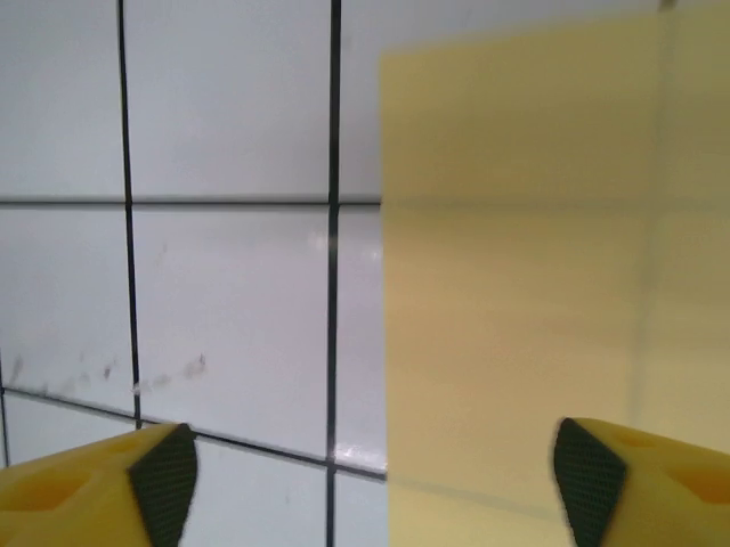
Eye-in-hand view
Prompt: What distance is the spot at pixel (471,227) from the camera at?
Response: I'd say 14.5 cm.

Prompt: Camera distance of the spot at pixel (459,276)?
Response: I'd estimate 14.8 cm.

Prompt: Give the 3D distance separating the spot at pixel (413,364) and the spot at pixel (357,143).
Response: Roughly 7.9 cm.

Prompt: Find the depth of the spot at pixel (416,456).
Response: 16.1 cm from the camera.

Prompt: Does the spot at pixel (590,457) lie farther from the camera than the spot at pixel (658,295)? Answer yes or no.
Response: no

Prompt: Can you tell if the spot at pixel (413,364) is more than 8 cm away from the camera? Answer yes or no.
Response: yes

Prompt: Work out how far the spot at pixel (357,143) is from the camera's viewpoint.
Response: Around 15.6 cm.

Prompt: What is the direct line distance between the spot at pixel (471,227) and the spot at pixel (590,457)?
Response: Around 8.2 cm, point to point.

